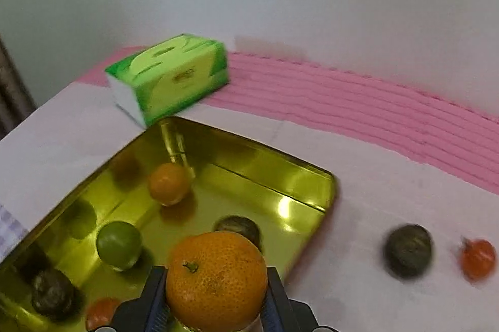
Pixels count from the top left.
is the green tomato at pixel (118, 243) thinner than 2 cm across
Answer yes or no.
No.
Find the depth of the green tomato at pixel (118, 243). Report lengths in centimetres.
Roughly 22.8 cm from the viewpoint.
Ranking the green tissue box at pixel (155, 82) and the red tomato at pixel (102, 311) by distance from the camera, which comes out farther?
The green tissue box, I'd say.
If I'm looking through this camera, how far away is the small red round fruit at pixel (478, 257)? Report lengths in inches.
Approximately 6.7 in.
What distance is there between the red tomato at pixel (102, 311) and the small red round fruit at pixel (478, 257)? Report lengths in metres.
They're about 0.276 m apart.
